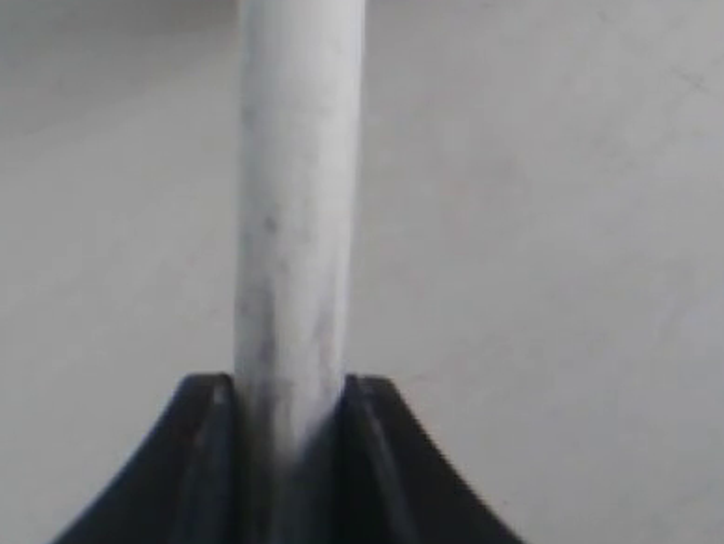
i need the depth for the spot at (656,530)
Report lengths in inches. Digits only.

11.1

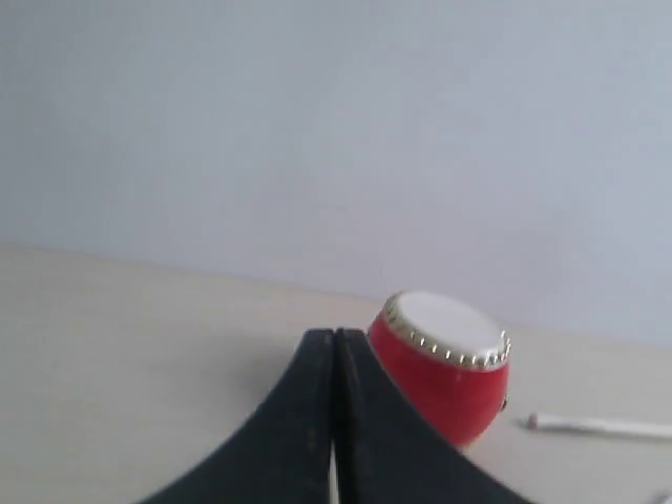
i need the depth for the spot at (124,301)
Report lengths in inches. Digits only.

23.6

